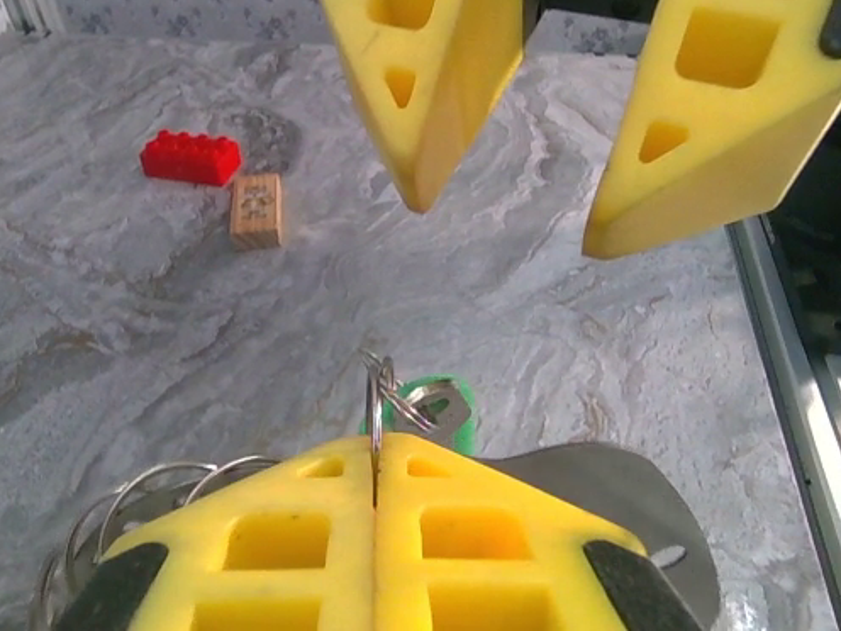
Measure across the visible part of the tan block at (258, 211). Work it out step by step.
Actual size: about 3.1 cm
Endpoints: (231, 211), (280, 211)
Size in pixels = 280 - 231 = 49 px
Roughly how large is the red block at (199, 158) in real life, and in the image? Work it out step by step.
Actual size: about 7.0 cm
Endpoints: (141, 153), (239, 163)
Size in pixels = sqrt((239 - 141)^2 + (163 - 153)^2) = 99 px
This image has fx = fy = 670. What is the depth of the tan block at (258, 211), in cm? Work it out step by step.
Depth = focal length * actual size / size in pixels = 670 * 3.1 / 49 = 42.4 cm
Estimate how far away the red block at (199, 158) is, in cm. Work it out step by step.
Depth = focal length * actual size / size in pixels = 670 * 7.0 / 99 = 47.4 cm
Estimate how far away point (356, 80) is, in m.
0.102
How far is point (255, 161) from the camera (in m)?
0.488
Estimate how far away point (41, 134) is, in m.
0.542
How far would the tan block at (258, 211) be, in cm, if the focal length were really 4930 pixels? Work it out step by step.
Depth = focal length * actual size / size in pixels = 4930 * 3.1 / 49 = 311.9 cm
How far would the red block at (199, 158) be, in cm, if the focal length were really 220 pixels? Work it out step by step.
Depth = focal length * actual size / size in pixels = 220 * 7.0 / 99 = 15.6 cm
